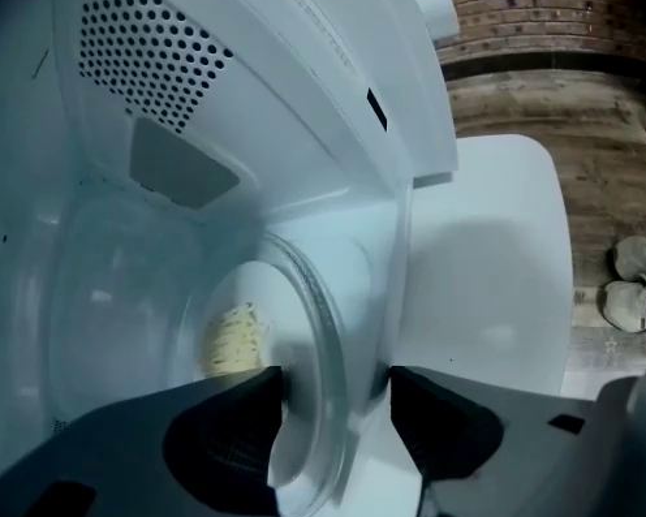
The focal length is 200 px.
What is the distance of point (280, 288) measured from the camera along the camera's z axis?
111 mm

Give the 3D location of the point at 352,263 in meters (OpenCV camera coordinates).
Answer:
(0.015, 0.003, 0.102)

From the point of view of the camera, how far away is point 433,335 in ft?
0.360

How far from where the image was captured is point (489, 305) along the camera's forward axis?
96 mm

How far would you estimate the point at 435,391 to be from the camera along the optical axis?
0.053m

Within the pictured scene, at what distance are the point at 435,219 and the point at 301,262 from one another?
4.02 inches

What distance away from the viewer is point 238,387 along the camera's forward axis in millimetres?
61

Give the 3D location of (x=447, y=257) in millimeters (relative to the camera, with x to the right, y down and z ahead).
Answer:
(84, -2, 120)

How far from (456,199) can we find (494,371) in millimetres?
120

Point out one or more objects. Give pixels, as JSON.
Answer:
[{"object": "white box-shaped microwave oven", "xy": [242, 60]}, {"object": "round pale plate", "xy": [308, 464]}]

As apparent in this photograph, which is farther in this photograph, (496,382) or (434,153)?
(434,153)

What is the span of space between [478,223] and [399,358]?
109mm

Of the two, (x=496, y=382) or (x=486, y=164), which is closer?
(x=496, y=382)

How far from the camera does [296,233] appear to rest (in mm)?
123

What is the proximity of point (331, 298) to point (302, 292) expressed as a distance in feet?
0.052

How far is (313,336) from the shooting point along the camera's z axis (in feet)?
0.352

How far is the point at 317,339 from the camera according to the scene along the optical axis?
4.20 inches
